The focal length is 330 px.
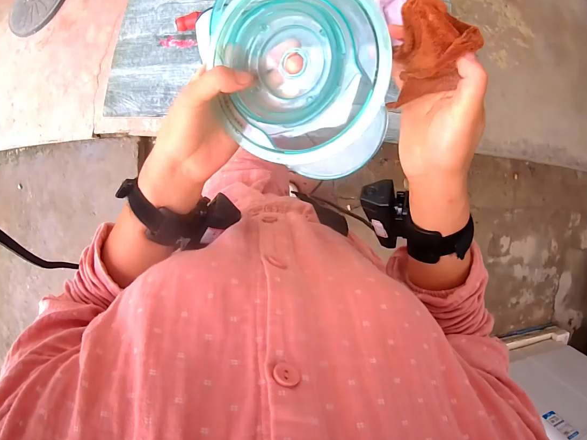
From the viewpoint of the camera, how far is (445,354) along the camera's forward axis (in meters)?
0.20

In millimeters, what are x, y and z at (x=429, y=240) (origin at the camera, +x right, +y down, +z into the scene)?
(115, 18, 263)

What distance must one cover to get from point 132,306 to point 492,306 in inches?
67.34

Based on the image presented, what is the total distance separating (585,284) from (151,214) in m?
2.39

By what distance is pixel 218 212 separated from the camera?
29.7cm

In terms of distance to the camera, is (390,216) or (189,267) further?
(390,216)

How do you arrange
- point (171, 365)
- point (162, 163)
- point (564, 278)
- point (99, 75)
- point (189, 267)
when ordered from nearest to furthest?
point (171, 365) < point (189, 267) < point (162, 163) < point (99, 75) < point (564, 278)

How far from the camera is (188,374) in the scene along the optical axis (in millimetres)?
154

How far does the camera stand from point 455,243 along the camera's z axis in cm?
24.4

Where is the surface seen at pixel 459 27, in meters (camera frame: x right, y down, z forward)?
(0.112, -0.136, 0.180)

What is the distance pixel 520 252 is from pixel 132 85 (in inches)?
68.09

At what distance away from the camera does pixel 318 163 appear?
23.5 cm

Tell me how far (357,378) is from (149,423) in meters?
0.12

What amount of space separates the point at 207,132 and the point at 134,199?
0.282 ft

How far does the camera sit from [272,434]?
136 mm

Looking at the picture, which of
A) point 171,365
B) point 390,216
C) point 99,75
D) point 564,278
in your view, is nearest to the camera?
point 171,365

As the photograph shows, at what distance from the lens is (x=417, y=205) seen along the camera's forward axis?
0.26 metres

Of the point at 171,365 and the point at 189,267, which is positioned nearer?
the point at 171,365

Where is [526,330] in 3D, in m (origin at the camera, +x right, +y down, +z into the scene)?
(1.288, 0.626, 1.430)

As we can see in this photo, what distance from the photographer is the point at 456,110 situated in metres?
0.19

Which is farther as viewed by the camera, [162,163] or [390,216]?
[390,216]

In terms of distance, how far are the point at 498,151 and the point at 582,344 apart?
1603 millimetres

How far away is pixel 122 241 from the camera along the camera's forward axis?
26.8 cm
